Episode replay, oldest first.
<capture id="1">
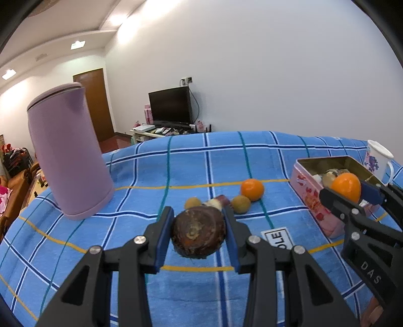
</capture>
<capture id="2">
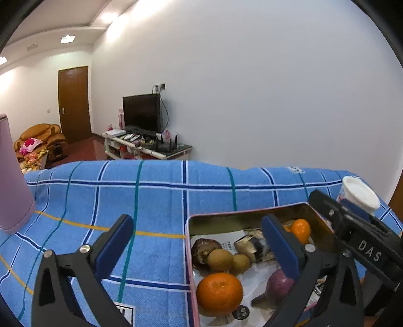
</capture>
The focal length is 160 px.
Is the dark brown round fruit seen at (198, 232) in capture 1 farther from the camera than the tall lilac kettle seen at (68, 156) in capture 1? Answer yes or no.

No.

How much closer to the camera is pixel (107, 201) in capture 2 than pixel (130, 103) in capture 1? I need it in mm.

2515

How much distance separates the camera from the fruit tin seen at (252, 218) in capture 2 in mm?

203

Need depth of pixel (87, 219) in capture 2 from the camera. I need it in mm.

206

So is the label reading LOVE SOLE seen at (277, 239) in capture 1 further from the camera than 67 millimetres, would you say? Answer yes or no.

Yes.

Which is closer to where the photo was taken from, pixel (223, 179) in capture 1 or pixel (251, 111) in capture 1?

pixel (223, 179) in capture 1

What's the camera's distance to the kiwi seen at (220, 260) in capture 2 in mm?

140

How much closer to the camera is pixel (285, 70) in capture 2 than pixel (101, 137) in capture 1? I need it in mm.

2858

